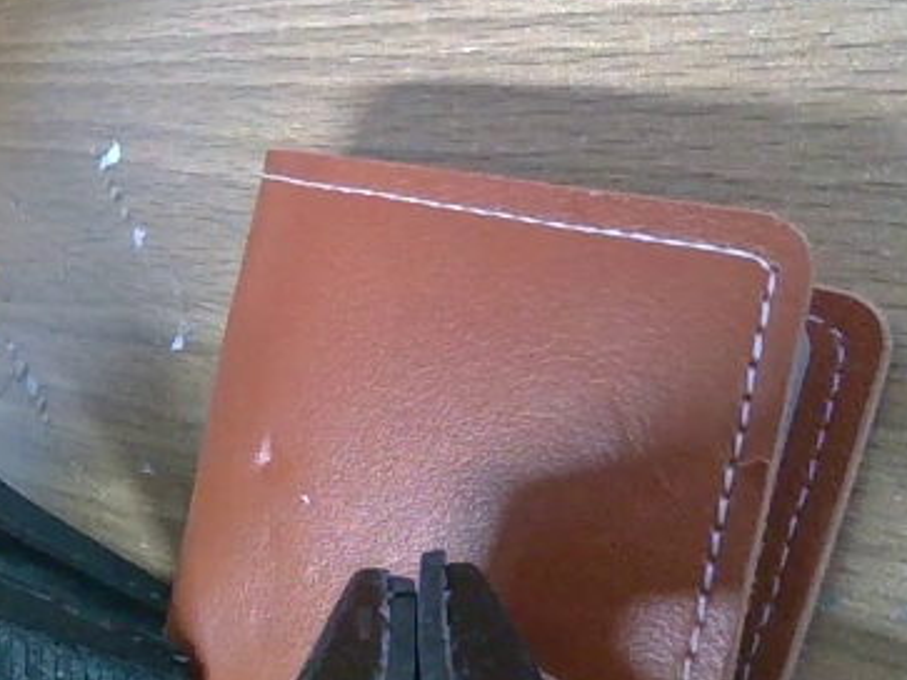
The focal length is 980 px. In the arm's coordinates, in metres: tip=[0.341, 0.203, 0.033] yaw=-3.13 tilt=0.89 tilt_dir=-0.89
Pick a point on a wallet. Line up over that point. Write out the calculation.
Wallet: pixel (600, 396)
Spot straight below the gripper: (540, 598)
Offset right in the picture ≈ 0.016 m
Offset up in the picture ≈ 0.022 m
Picture right, in the arm's axes = (cos(yaw), sin(yaw)) = (cos(-3.13), sin(-3.13)) = (-1.000, -0.012)
Picture up, in the arm's axes = (-sin(yaw), cos(yaw)) = (0.012, -1.000)
Move = offset right × picture right + offset up × picture up = 0.016 × (-1.000, -0.012) + 0.022 × (0.012, -1.000) = (-0.016, -0.022) m
Goal = tip + move = (0.341, 0.203) + (-0.016, -0.022) = (0.325, 0.181) m
Distance to move = √((-0.016)² + (-0.022)²) = 0.027 m
Lined up to begin with (within 0.02 m)? 0.027 ≥ 0.02, so no
